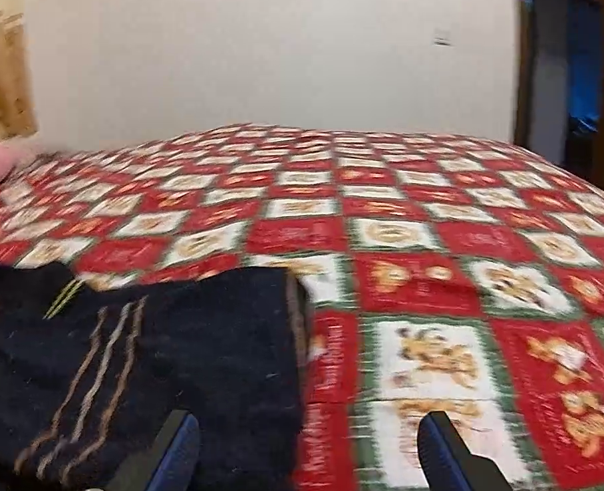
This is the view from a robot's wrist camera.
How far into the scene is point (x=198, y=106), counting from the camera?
I'd say 1879mm.
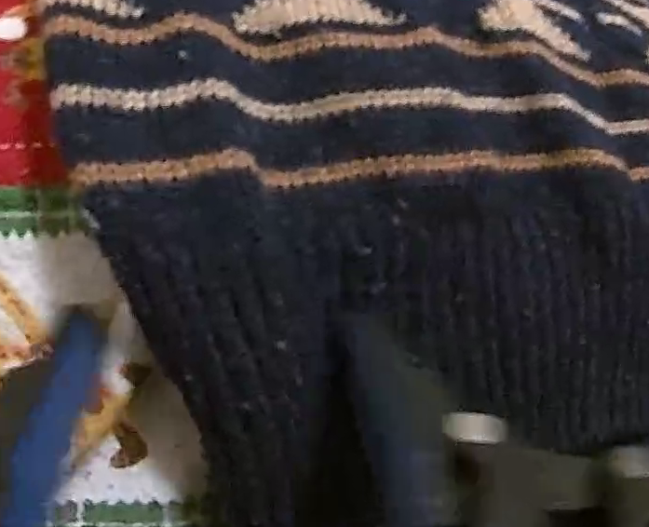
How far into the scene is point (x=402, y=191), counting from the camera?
I'd say 125mm.
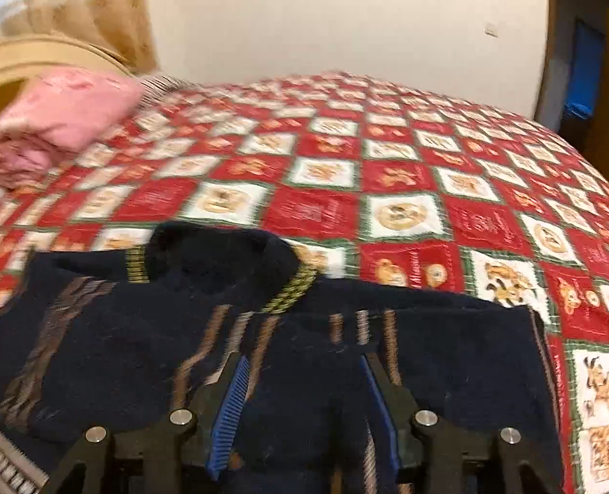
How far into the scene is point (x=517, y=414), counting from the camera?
I'd say 115mm.
